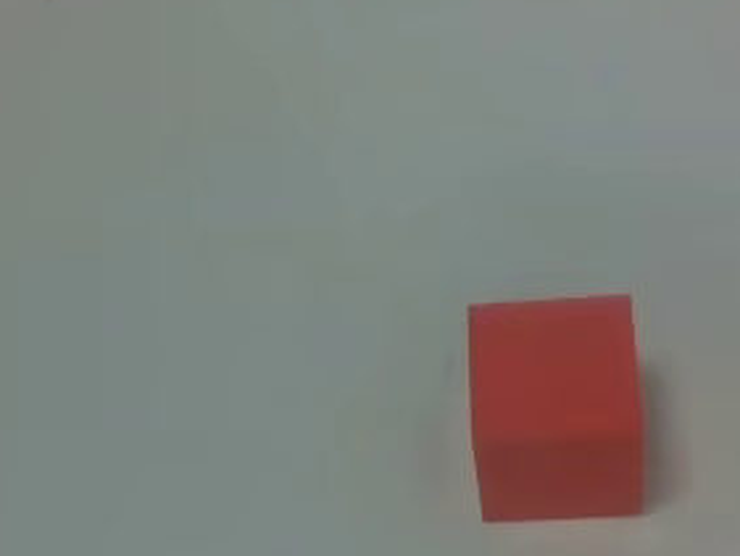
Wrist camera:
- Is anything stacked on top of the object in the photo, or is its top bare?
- Its top is bare
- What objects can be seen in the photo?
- A single red cube is the only object in view.
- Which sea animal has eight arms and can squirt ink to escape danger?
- An octopus has eight arms and can squirt ink to escape danger.
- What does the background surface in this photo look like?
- It is a plain, smooth, greyish surface with no clear pattern.
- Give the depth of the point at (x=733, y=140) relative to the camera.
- It's 44.2 centimeters away.
